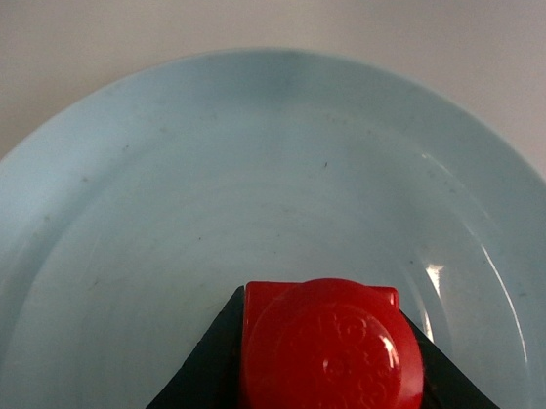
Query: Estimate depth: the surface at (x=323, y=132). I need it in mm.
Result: roughly 133 mm
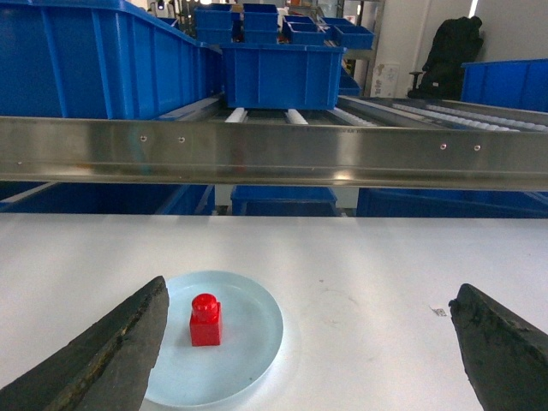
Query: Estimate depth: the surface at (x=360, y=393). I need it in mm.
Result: roughly 337 mm
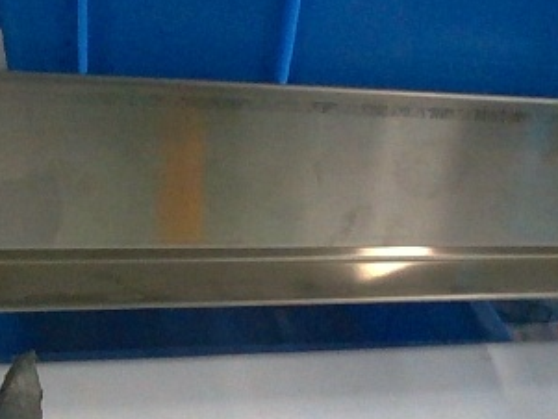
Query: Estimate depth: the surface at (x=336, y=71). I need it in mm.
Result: roughly 265 mm
